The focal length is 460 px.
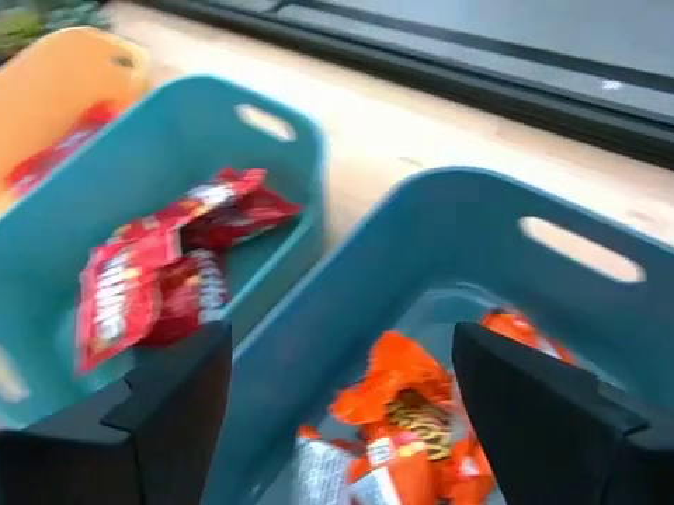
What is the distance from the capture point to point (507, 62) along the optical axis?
343mm

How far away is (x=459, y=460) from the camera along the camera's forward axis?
0.19 metres

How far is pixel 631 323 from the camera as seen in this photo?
0.616 feet

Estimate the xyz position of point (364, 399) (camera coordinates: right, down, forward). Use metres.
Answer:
(0.012, 0.066, 0.207)

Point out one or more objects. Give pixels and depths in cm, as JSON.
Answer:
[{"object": "teal bin", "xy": [636, 323], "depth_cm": 18.6}]

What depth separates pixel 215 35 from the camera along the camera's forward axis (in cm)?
45.5

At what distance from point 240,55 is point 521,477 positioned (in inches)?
17.01

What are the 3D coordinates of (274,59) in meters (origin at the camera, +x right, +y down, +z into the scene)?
(-0.058, -0.176, 0.411)

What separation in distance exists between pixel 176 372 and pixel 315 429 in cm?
16.0

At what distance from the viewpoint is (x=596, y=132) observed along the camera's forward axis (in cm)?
28.7

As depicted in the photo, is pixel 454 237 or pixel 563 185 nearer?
pixel 454 237

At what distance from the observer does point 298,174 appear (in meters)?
0.27

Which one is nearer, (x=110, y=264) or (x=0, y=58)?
(x=110, y=264)

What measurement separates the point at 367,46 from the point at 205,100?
151 millimetres

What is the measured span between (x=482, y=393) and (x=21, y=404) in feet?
0.67

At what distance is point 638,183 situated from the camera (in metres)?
0.27

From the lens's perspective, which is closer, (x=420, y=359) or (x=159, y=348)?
(x=420, y=359)

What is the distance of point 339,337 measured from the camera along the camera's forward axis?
0.22 m
